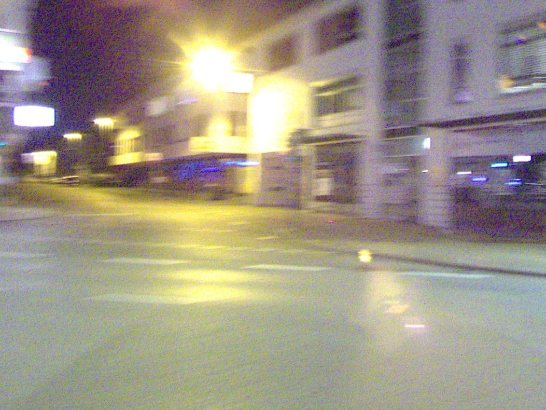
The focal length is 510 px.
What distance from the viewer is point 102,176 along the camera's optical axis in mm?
75963

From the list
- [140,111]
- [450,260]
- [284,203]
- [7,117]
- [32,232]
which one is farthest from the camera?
[140,111]

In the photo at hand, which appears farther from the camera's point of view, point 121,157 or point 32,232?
point 121,157

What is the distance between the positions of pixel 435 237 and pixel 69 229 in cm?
1133

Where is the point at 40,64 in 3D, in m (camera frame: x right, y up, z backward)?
(-12.55, 7.34, -28.28)

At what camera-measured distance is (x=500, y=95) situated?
15806 mm

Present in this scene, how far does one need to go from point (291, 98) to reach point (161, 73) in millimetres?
35915

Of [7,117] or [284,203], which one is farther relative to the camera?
[284,203]

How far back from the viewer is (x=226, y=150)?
38566mm

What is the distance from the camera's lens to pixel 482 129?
16.6m

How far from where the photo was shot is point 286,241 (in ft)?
47.0

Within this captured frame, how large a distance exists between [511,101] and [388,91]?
21.4 ft

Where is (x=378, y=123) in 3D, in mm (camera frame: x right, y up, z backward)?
(4451, 3280, -21248)

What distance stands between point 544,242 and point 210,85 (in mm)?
30218

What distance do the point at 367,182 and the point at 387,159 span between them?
131 cm

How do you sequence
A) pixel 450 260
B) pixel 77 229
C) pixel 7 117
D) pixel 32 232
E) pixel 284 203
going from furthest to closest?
1. pixel 284 203
2. pixel 7 117
3. pixel 77 229
4. pixel 32 232
5. pixel 450 260

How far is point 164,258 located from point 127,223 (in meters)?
8.30

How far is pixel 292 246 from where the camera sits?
13.2 metres

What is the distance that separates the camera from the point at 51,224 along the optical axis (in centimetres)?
1855

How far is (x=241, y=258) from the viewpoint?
36.3 feet

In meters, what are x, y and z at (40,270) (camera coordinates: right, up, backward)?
(-4.03, -1.09, -9.25)

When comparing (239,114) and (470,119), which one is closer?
(470,119)

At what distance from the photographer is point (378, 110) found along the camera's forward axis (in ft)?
69.6
